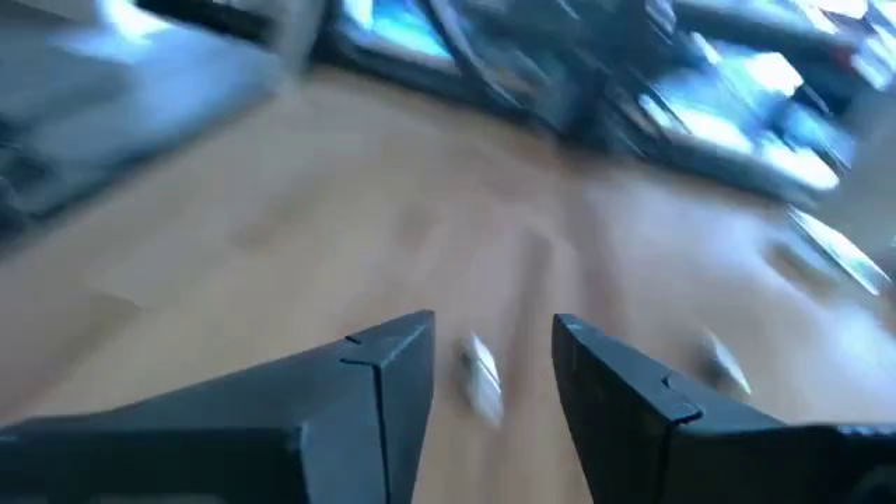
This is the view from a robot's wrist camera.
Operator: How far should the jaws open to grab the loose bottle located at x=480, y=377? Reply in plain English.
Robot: The physical width of the loose bottle located at x=480, y=377 comes out to 24mm.
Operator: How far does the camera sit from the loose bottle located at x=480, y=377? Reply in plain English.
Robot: The z-distance from the camera to the loose bottle located at x=480, y=377 is 286mm.
